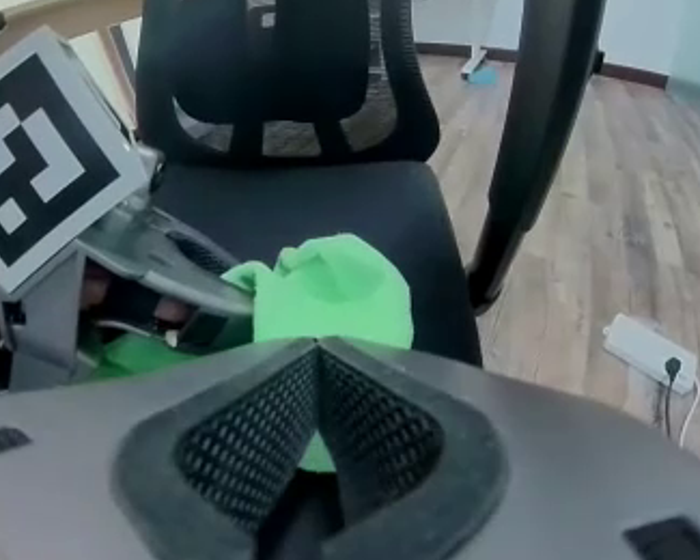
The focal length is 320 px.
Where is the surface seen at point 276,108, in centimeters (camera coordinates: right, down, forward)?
(-10.8, -24.8, 42.2)

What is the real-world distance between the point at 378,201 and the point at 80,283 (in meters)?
0.274

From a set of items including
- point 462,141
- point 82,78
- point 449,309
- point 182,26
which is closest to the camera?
point 82,78

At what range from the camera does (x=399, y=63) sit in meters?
0.340

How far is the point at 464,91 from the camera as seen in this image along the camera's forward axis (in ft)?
5.094

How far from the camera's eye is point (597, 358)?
2.087 feet

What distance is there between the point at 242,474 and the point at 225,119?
50.1 centimetres

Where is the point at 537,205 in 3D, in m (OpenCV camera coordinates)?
(0.115, -0.040, 0.183)

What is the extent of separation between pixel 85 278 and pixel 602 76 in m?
2.776

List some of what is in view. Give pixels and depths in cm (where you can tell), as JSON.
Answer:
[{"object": "power strip", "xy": [642, 350]}, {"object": "cloth", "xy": [330, 289], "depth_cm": 19.0}]

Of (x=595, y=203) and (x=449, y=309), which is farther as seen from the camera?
(x=595, y=203)

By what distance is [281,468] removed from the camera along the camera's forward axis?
95mm

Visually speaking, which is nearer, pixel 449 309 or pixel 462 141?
pixel 449 309

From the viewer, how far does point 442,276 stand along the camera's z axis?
233 millimetres

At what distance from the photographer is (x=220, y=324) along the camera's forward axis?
5.74 inches

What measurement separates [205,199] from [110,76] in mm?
1544

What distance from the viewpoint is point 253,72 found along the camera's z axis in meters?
0.386

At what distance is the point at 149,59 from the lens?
1.254 feet
